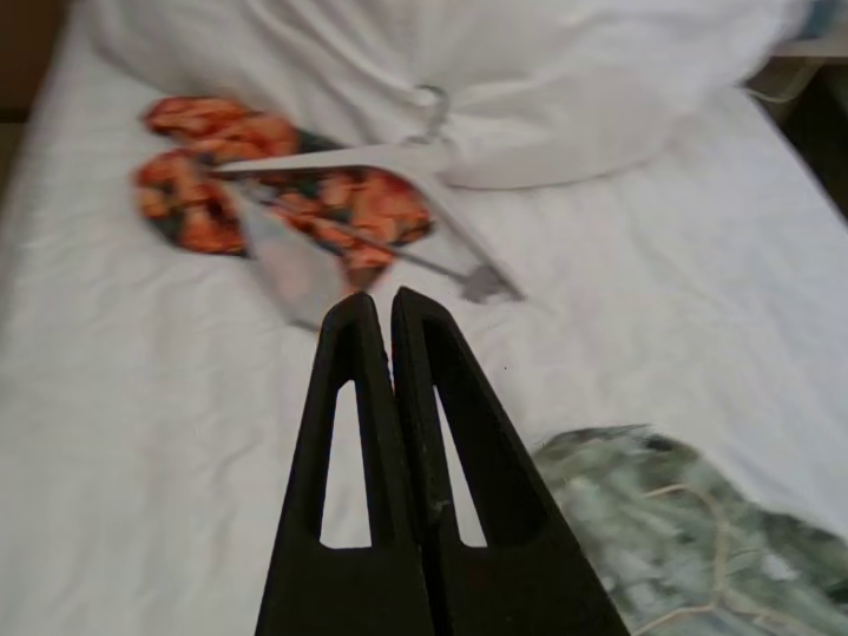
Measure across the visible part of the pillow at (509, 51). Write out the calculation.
True span ≈ 100.9 cm
Edge pixels: (105, 51), (767, 51)
Apparent span = 767 − 105 = 662 px
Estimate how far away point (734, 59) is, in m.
1.08
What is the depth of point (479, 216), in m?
1.06
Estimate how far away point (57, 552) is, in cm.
70.7
